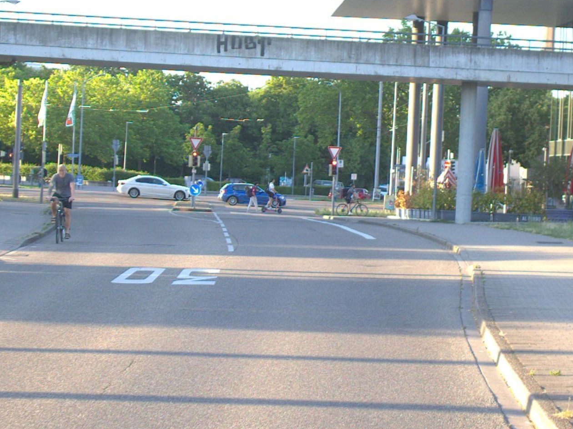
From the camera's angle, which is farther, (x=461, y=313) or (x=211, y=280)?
(x=211, y=280)

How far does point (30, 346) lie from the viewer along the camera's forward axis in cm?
1434

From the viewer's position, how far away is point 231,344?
1483 centimetres

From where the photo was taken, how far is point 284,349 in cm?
1456

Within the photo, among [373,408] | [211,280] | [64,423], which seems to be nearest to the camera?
[64,423]

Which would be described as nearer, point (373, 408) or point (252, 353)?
point (373, 408)

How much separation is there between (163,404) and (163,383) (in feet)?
3.56

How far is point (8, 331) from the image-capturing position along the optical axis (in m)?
15.6

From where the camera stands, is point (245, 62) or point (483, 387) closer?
point (483, 387)

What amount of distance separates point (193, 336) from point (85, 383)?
384 cm

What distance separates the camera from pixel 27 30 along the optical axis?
2312 inches

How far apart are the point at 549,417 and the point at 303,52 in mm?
49780

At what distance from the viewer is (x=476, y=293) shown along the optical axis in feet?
73.8

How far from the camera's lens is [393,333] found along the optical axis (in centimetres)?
1627

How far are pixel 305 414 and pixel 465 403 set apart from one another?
51.9 inches

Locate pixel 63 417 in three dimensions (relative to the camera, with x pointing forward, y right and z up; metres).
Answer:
(10.18, -1.46, -1.32)

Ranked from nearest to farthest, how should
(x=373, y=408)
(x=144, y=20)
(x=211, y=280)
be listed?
(x=373, y=408), (x=211, y=280), (x=144, y=20)

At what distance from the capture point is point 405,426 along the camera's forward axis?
1006cm

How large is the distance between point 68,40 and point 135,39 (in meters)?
2.52

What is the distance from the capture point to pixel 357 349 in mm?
14748

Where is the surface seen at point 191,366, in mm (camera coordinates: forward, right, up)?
(13136, -800, -1272)

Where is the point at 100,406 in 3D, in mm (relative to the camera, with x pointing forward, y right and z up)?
(10746, -1287, -1316)

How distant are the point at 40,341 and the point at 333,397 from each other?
432cm
